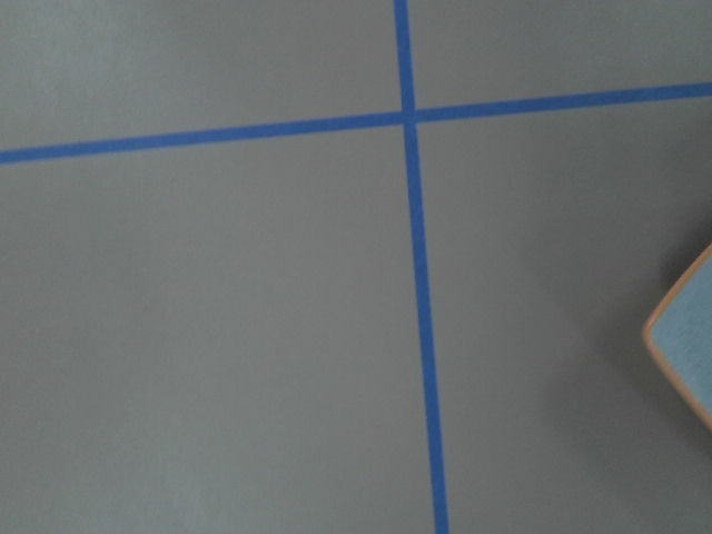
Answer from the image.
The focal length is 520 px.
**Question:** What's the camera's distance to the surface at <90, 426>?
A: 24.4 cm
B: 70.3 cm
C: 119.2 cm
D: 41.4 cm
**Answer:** D

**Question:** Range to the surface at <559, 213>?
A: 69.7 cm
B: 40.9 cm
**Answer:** B

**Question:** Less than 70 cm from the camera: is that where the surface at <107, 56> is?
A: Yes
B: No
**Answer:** A

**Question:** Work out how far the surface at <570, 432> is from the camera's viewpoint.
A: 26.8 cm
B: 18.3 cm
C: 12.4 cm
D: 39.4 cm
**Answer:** D

